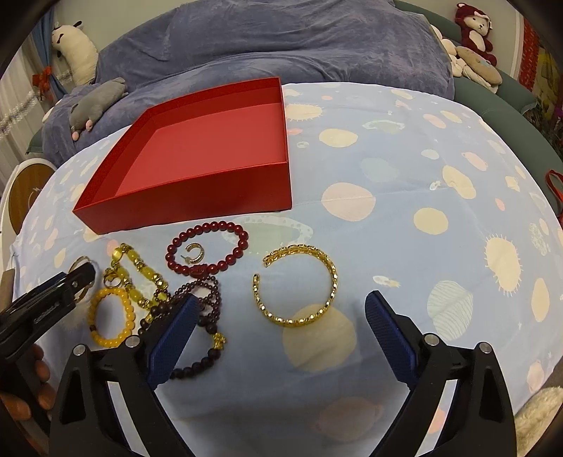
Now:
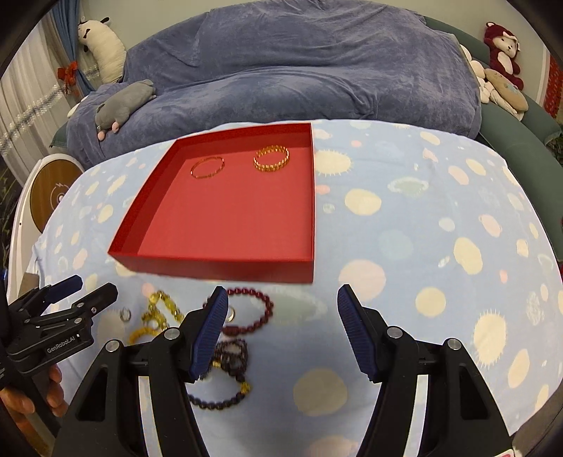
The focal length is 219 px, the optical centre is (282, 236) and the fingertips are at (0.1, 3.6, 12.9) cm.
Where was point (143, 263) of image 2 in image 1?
[111, 218]
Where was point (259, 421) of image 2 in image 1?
[241, 388]
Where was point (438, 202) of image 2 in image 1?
[417, 138]
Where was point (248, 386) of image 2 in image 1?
[222, 339]
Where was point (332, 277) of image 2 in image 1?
[314, 199]
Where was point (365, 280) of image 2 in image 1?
[353, 200]
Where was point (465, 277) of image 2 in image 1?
[461, 200]
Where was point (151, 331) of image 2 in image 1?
[113, 291]
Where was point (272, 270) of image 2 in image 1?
[244, 196]
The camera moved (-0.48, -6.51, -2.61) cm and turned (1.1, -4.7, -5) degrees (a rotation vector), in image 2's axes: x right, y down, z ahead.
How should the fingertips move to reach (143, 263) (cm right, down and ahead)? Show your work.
Same point in image 1: (111, 218)
Lens distortion: too large to triangulate
Depth: about 20.7 cm
Right of the camera: about -15.5 cm
Down from the camera: about 2.9 cm
From the fingertips = (right, down, depth) - fingertips = (-15.5, 2.9, 20.7) - (0.1, 3.6, 12.9) = (-15.6, -0.7, 7.8) cm
If I closed now, would that point be between the fingertips? no
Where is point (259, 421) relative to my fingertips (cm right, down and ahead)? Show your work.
Same point in image 1: (241, 388)
Lens distortion: too large to triangulate
Depth: about 13.7 cm
Right of the camera: about -2.0 cm
Down from the camera: about 15.9 cm
From the fingertips = (right, down, depth) - fingertips = (-2.0, 15.9, 13.7) - (0.1, 3.6, 12.9) = (-2.1, 12.3, 0.8) cm
If I closed now, would that point be between the fingertips? no
